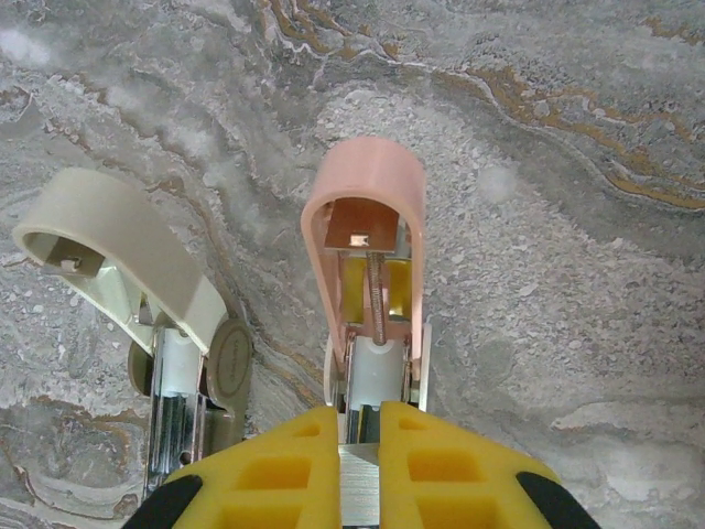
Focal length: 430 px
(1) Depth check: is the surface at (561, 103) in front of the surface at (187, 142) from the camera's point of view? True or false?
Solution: True.
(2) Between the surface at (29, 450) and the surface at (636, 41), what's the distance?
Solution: 24.7 centimetres.
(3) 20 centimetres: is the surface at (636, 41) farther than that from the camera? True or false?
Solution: False.
